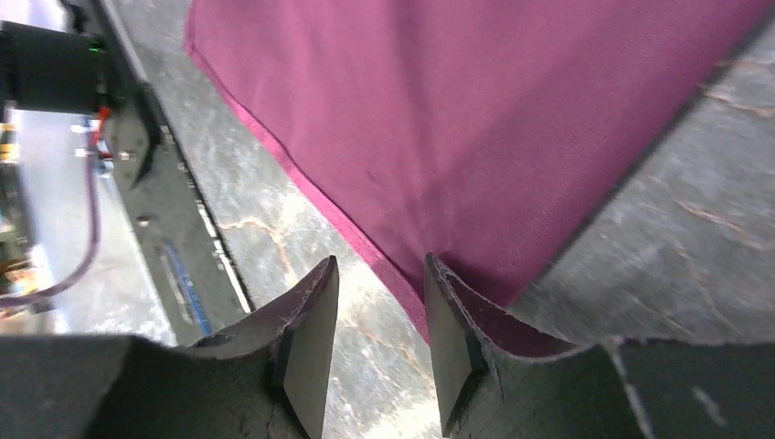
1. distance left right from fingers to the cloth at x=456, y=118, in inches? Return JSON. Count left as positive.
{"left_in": -1.1}
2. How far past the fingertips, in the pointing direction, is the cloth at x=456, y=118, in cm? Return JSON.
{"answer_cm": 3.5}
